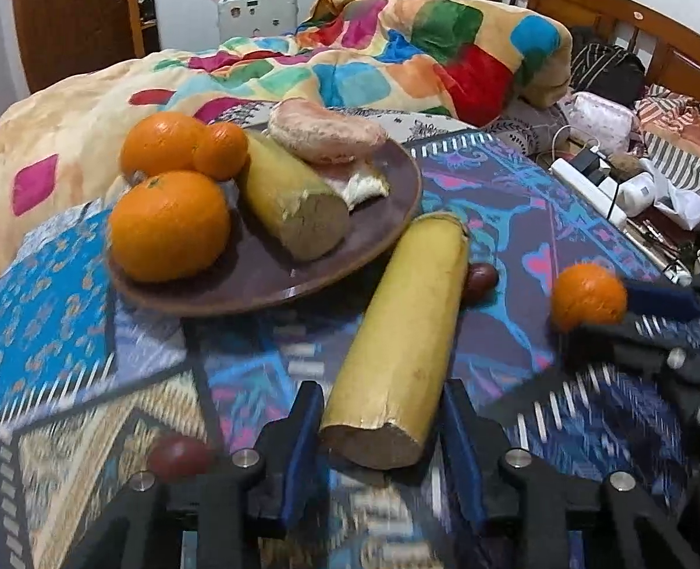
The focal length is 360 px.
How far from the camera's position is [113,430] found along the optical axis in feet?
0.401

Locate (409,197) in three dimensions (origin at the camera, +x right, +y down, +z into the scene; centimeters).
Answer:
(3.1, -4.7, 18.5)

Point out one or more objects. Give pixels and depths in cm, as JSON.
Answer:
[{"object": "yellow fruit log", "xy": [405, 344], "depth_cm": 11.0}]

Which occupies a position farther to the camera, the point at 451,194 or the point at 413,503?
the point at 451,194

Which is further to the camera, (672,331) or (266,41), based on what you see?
(266,41)

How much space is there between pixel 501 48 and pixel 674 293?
556 mm

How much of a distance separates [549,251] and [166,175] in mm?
212

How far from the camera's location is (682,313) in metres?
0.111

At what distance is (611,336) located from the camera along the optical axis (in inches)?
4.26

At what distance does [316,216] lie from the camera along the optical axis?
0.156m

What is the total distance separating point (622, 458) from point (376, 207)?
0.579ft

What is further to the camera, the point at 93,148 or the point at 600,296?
the point at 93,148

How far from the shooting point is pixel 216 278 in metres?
0.167

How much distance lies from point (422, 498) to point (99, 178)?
0.476 metres

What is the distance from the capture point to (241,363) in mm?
145

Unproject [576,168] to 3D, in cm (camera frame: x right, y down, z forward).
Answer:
(41.9, -22.5, 55.1)

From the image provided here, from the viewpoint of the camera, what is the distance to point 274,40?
840 mm

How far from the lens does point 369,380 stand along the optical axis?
10.1 cm
